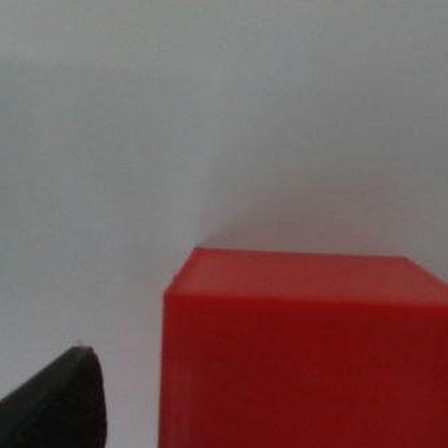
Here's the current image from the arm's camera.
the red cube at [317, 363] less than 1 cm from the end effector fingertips No.
